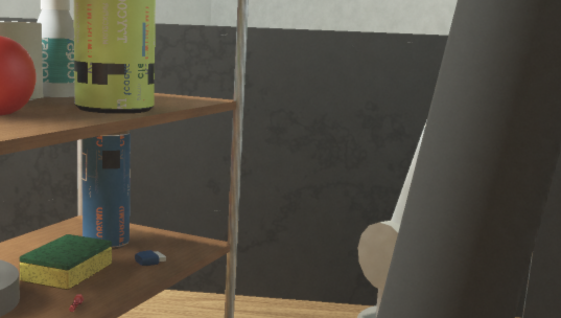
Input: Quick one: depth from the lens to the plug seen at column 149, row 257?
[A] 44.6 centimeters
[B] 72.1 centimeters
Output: B
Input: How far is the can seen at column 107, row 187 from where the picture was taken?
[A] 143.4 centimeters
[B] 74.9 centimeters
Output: B
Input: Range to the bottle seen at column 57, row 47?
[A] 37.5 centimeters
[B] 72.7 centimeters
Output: B
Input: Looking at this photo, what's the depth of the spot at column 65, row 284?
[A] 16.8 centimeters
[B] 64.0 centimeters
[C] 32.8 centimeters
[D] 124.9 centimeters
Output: B
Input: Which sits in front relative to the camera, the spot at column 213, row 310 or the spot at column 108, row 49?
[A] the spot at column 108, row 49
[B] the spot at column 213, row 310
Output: A
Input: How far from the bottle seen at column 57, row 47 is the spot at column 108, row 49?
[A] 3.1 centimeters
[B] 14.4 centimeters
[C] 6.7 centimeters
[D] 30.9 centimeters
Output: B
